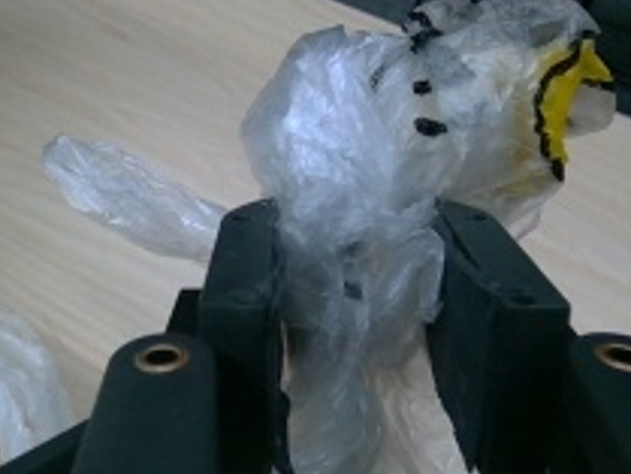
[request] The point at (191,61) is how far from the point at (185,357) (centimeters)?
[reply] 39.8
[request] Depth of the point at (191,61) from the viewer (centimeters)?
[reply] 43.9
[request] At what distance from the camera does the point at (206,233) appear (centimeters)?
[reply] 16.0
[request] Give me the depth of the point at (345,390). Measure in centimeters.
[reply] 9.8
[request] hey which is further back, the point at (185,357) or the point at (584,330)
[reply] point at (584,330)
